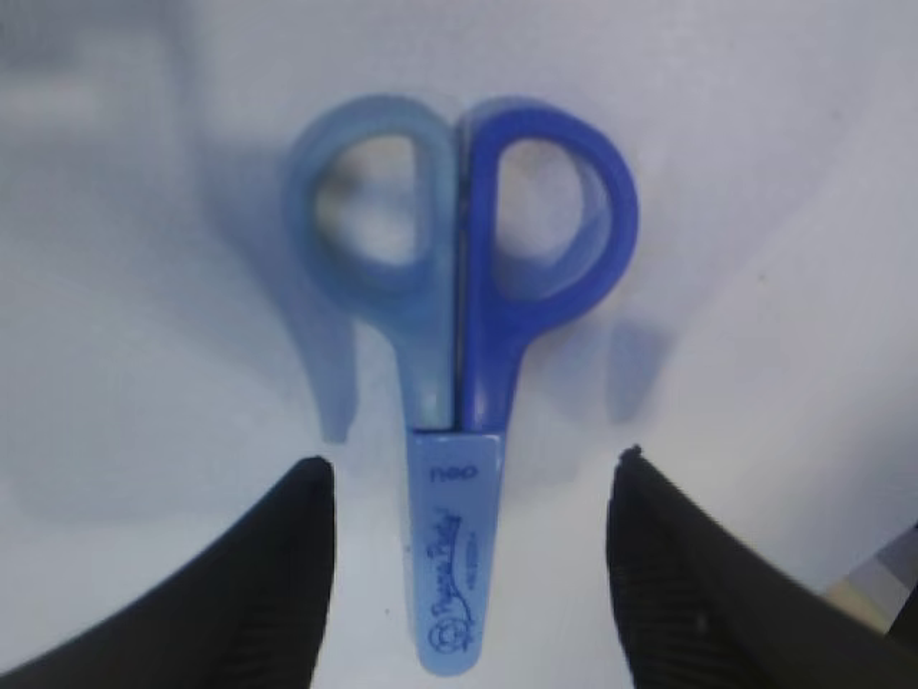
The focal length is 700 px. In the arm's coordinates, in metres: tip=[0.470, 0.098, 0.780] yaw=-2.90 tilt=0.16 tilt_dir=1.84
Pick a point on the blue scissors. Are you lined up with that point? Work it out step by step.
Blue scissors: at (462, 359)
Where the gripper would land: (472, 484)
Offset right in the image ~ -0.002 m
Offset up in the image ~ 0.024 m
Image right, in the arm's axes = (cos(yaw), sin(yaw)) = (cos(-2.90), sin(-2.90)) = (-0.971, -0.239)
Image up, in the arm's axes = (-sin(yaw), cos(yaw)) = (0.239, -0.971)
Move = offset right * image right + offset up * image up = -0.002 * (-0.971, -0.239) + 0.024 * (0.239, -0.971) = (0.008, -0.023) m
Target = tip + move = (0.470, 0.098) + (0.008, -0.023) = (0.478, 0.075) m
Length of the move = sqrt(0.008**2 + (-0.023)**2) = 0.024 m
Lined up (within 0.02 m)? 0.024 >= 0.02, so no
